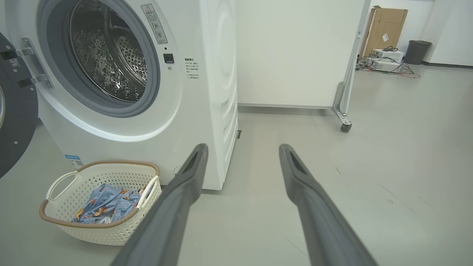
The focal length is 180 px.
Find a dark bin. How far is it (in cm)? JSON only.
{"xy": [419, 46], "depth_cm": 216.6}
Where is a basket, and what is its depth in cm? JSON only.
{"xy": [127, 174], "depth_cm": 61.4}
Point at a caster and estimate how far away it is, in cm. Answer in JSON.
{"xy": [345, 128], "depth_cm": 96.5}
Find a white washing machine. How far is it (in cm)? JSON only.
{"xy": [130, 60], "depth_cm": 70.8}
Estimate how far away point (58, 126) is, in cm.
55.7
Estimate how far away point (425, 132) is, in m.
0.958
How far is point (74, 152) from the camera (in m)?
0.615
